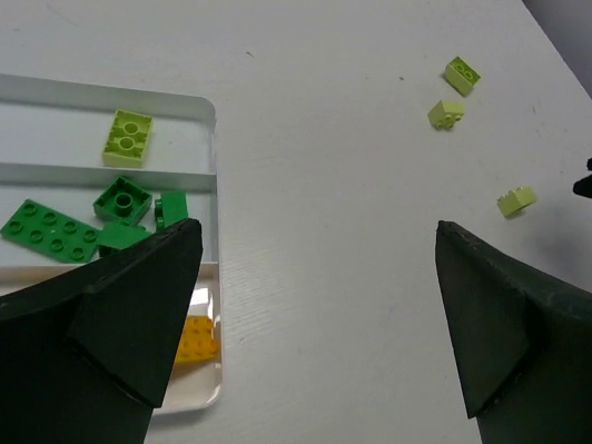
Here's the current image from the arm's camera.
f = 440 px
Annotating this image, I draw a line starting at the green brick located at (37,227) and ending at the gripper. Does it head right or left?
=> Right.
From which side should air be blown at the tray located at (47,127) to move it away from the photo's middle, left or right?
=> Right.
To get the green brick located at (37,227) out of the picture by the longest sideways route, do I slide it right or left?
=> Right.
